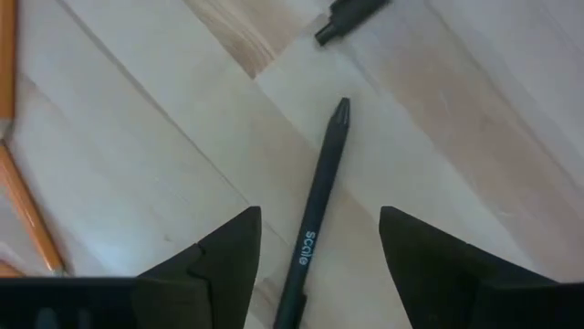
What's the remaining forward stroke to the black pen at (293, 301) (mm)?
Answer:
That'd be 24 mm.
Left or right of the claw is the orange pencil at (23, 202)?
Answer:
From what I can see, left.
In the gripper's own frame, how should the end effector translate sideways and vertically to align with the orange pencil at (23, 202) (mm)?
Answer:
The gripper should go 163 mm left and 21 mm down.
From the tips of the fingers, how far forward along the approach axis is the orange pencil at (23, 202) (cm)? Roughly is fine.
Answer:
Estimated 5 cm.
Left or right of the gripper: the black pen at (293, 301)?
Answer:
I'd say left.
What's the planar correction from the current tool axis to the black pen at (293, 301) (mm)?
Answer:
To center the black pen at (293, 301) on the tool axis, the gripper moves 11 mm left and 64 mm down.
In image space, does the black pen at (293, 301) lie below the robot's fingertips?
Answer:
Yes.
